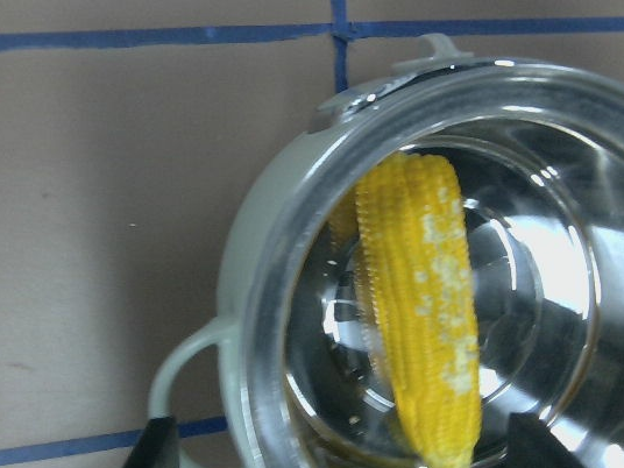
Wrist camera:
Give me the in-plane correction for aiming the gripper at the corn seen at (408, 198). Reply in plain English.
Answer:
Approximately 39 millimetres to the right and 64 millimetres up.
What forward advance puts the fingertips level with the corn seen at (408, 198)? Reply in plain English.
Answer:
About 102 millimetres, forward only.
